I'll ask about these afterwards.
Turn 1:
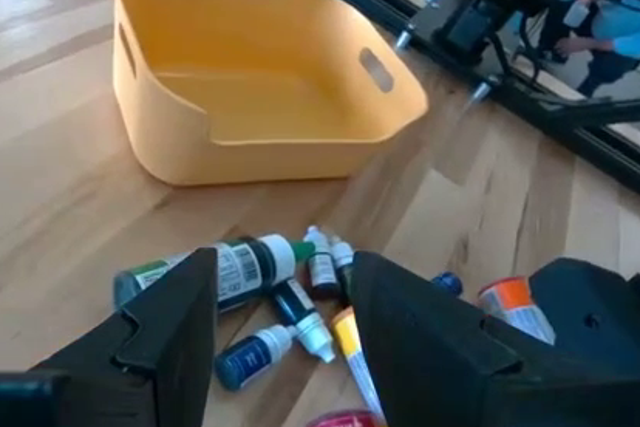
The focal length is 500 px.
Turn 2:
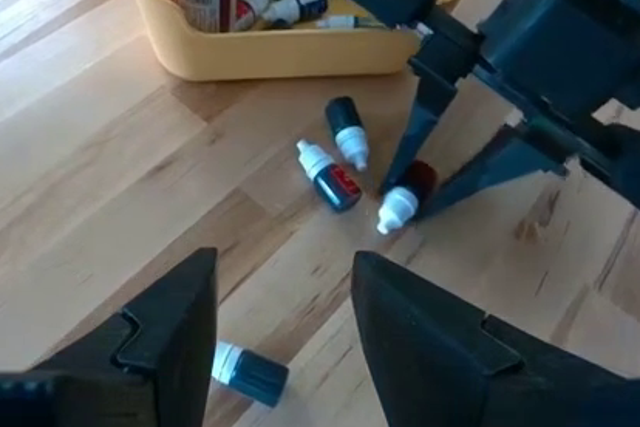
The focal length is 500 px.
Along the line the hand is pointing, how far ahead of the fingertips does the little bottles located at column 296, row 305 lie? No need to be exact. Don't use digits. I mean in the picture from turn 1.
Fourteen centimetres

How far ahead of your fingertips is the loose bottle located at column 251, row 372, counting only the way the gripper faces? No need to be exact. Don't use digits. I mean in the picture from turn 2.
Nine centimetres

